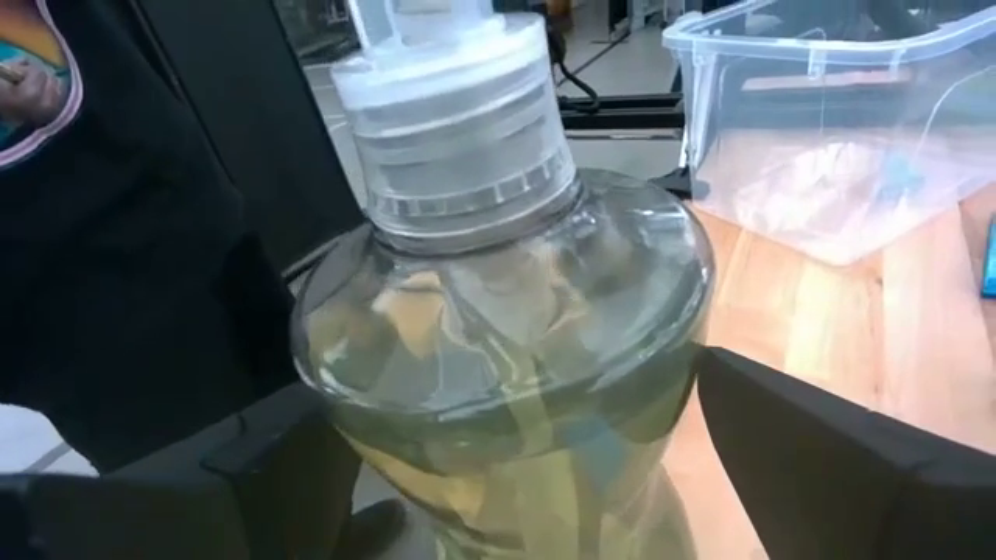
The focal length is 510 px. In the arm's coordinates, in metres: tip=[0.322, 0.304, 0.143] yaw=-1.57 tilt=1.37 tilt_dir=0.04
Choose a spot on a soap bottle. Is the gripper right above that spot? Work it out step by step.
Soap bottle: pixel (498, 343)
Where the gripper would land: (542, 368)
Offset right in the picture ≈ -0.005 m
Offset up in the picture ≈ -0.017 m (as if seen from straight overhead; perspective puts the point's pixel above the landing spot)
Picture right, in the arm's axes = (cos(yaw), sin(yaw)) = (cos(-1.57), sin(-1.57)) = (0.001, -1.000)
Picture up, in the arm's axes = (-sin(yaw), cos(yaw)) = (1.000, 0.001)
Move = offset right * picture right + offset up * picture up = -0.005 * (0.001, -1.000) + (-0.017) * (1.000, 0.001) = (-0.017, 0.005) m
Target = tip + move = (0.322, 0.304) + (-0.017, 0.005) = (0.305, 0.309) m
Length of the move = sqrt((-0.017)^2 + 0.005^2) = 0.018 m
Lined up (within 0.02 m)? 0.018 < 0.02, so yes
